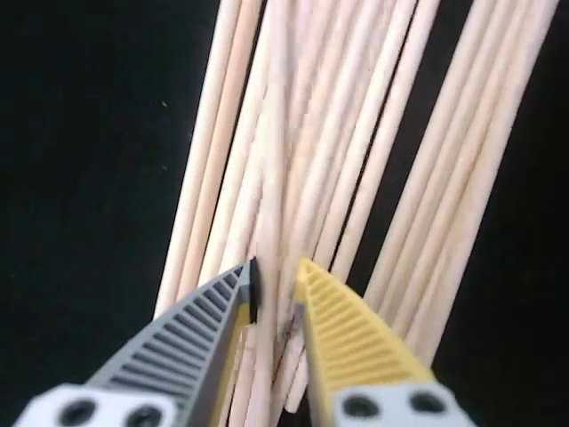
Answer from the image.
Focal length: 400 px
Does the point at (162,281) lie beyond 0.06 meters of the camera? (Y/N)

Y

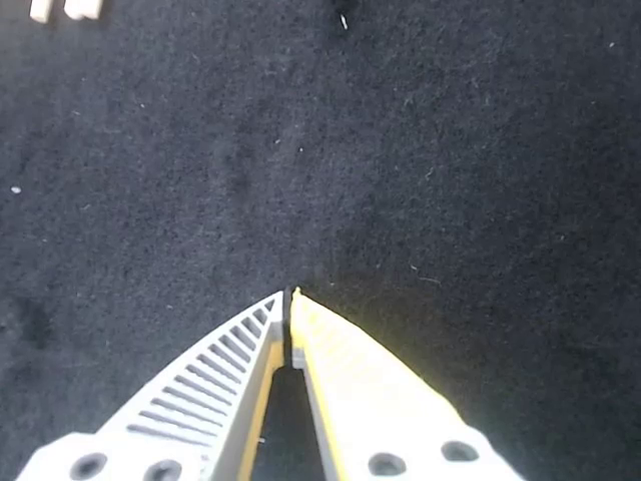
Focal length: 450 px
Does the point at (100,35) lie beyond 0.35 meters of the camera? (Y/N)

N

